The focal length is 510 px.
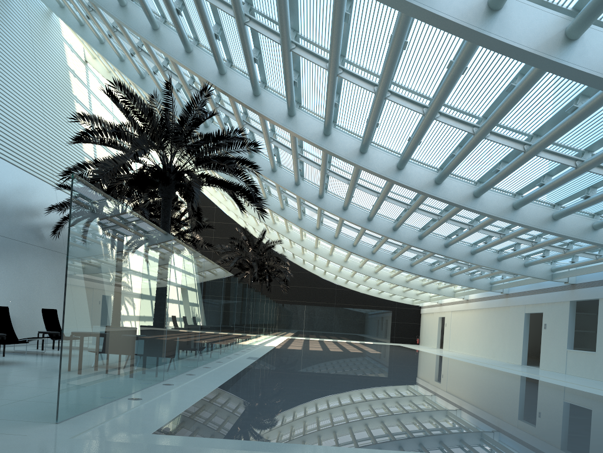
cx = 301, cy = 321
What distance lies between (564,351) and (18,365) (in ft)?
56.7

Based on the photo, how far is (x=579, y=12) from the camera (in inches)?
236

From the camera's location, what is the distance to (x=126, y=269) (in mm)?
7121

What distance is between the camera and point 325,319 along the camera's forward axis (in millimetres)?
41736

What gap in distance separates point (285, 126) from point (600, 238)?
787 centimetres

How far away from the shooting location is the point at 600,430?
7430 mm

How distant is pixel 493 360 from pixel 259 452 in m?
22.7

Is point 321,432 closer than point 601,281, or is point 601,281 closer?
point 321,432

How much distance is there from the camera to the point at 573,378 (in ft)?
54.5

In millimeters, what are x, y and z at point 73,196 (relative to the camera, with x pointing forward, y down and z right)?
(5450, -1336, -2416)

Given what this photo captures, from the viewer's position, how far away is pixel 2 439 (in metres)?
4.66

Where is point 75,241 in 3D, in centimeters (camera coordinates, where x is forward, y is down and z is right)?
(554, -87, -244)

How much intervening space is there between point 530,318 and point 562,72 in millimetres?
27914

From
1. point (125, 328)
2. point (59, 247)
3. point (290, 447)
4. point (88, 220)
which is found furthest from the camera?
point (59, 247)

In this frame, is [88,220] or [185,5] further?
[185,5]

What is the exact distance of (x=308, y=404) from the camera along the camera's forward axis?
8.01 m

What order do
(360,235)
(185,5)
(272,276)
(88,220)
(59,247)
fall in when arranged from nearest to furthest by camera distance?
(88,220) < (185,5) < (59,247) < (360,235) < (272,276)

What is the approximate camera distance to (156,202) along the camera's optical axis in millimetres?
18762

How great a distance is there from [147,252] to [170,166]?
5.23m

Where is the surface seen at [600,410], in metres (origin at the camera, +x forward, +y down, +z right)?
(9.61, 1.65, 5.59)

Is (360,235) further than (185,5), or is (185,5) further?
(360,235)

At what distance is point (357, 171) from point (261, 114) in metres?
2.94

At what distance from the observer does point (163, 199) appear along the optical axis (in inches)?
501
